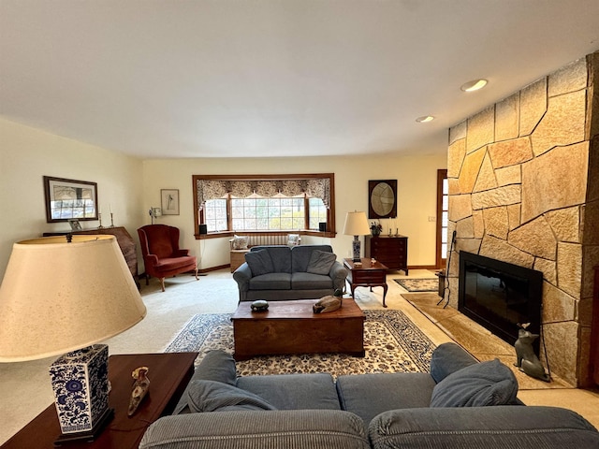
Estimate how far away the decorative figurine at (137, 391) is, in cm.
108.9
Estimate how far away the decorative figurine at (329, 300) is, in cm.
258.6
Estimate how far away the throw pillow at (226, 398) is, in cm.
100.0
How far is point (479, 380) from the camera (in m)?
1.02
